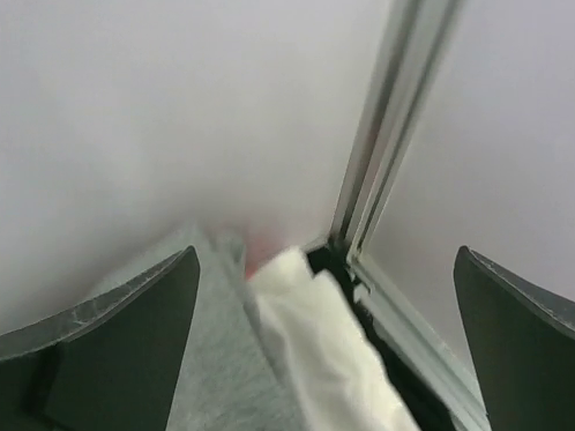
In the left-right direction, the cloth @ (363, 426) is displaced from the claw by 1.7 centimetres to the right.
The distance between the lens and the cloth @ (363, 426) is 21.7 centimetres.
